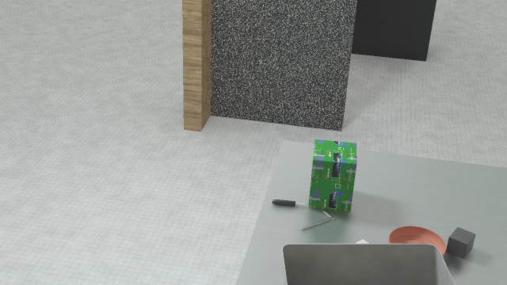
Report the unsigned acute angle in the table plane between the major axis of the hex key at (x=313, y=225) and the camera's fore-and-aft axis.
55°
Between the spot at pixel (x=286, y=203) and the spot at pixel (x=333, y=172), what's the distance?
10 cm
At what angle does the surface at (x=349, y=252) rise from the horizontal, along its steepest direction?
90°
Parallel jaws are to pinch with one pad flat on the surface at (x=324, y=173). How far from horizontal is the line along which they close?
0°
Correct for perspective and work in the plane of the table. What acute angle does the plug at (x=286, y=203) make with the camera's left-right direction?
6°
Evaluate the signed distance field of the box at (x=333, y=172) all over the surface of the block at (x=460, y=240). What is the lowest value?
17 cm
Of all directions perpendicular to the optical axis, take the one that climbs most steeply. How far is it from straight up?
29°
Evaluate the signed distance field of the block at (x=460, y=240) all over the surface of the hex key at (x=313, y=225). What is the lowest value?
19 cm
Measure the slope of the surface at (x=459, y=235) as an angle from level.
1°
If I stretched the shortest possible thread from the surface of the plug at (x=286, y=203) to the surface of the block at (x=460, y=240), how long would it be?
24 cm
